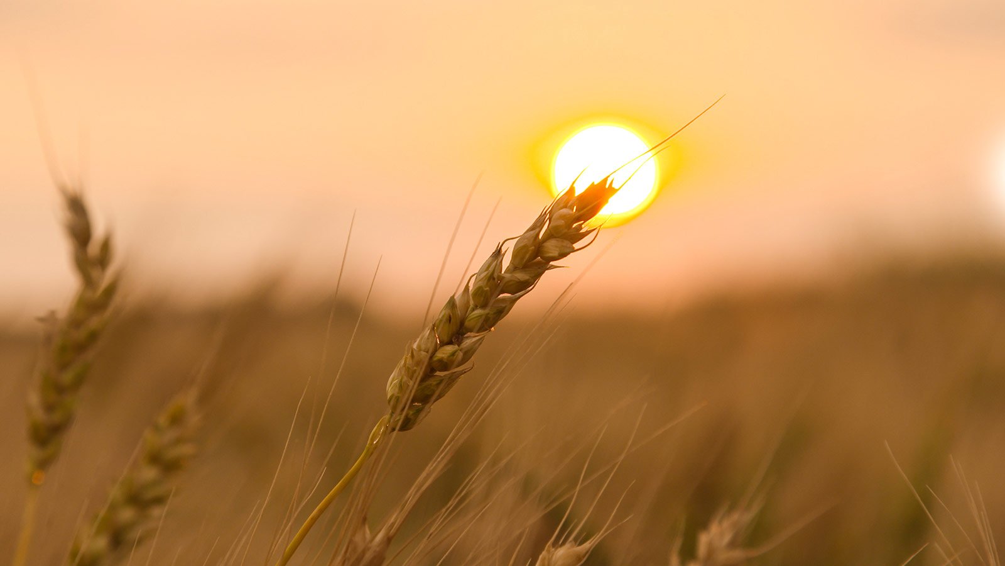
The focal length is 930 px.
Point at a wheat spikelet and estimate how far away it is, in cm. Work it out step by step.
Position in the image: (70, 341)
Opposite edges: (38, 483), (83, 199)
Apparent size = sqrt((83 - 38)^2 + (483 - 199)^2) = 288 px
Real size ≈ 9.5 cm
Distance from the camera = focal length * real size / apparent size = 930 * 9.5 / 288 = 30.7 cm
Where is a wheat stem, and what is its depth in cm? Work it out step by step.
Position in the image: (336, 490)
Opposite edges: (277, 564), (388, 415)
Apparent size = sqrt((388 - 277)^2 + (564 - 415)^2) = 186 px
Real size ≈ 4.4 cm
Distance from the camera = focal length * real size / apparent size = 930 * 4.4 / 186 = 22.0 cm
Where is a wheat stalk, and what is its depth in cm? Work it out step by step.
Position in the image: (477, 314)
Opposite edges: (276, 564), (711, 105)
Apparent size = sqrt((711 - 276)^2 + (564 - 105)^2) = 632 px
Real size ≈ 16.0 cm
Distance from the camera = focal length * real size / apparent size = 930 * 16.0 / 632 = 23.5 cm
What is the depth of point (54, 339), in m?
0.306
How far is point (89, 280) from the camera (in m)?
0.310
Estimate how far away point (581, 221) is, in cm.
23.8
